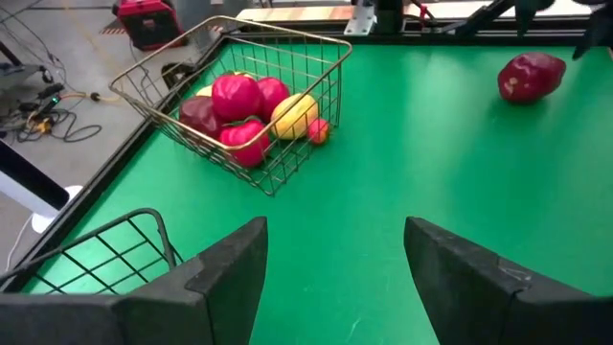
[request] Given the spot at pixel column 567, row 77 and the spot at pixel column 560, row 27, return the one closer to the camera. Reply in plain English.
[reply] the spot at pixel column 567, row 77
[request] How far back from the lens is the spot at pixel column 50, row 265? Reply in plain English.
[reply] About 405 millimetres.
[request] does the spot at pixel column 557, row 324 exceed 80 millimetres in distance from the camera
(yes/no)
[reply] no
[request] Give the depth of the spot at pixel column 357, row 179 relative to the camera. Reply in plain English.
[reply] Roughly 413 millimetres from the viewpoint.
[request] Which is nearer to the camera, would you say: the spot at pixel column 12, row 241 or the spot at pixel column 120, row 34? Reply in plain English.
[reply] The spot at pixel column 12, row 241.
